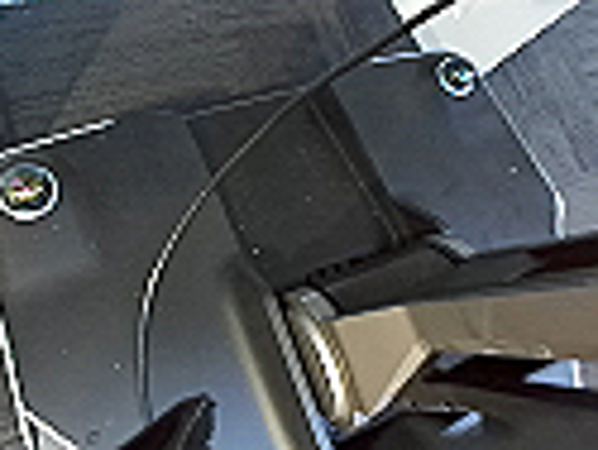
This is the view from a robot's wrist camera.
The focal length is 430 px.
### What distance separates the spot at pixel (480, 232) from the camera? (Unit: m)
0.538 m

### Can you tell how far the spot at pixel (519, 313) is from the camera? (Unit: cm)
19.6 cm

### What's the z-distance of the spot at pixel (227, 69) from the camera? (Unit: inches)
31.7 in

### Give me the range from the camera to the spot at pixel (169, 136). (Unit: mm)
463 mm

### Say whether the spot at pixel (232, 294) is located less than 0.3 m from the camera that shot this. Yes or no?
No

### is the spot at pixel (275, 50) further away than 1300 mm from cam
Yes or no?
No

